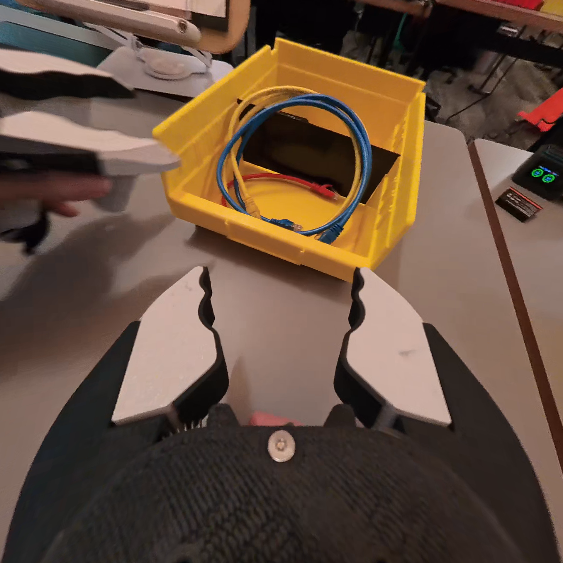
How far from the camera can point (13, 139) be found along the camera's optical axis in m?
0.119

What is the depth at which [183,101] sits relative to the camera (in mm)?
410

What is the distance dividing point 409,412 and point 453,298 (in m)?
0.267

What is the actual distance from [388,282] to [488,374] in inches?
4.97

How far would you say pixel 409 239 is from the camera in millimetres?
309

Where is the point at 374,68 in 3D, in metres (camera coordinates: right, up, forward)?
(0.124, 0.285, 0.316)

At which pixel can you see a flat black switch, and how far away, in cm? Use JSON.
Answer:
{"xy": [307, 152], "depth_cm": 29.6}

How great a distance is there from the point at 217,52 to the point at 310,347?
0.410m

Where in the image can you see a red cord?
[283, 177]

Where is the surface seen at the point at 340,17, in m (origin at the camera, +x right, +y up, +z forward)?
(0.287, 1.290, 1.153)

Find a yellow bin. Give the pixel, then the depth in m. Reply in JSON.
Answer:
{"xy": [304, 252], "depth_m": 0.217}

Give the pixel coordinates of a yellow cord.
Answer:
(237, 179)

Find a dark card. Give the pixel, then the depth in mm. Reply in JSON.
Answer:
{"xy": [517, 207], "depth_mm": 364}

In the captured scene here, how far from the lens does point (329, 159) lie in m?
0.294

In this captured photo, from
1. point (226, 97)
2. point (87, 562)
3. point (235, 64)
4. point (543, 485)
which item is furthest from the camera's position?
point (235, 64)

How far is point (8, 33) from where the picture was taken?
1.469ft

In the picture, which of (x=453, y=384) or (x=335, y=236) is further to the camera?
(x=335, y=236)

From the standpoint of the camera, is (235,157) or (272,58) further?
(272,58)

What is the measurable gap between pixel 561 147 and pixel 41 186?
0.666 metres

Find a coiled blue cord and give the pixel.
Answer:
(362, 146)

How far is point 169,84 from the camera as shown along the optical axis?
422mm

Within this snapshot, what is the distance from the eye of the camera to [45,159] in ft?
0.415

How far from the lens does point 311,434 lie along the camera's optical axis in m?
0.052
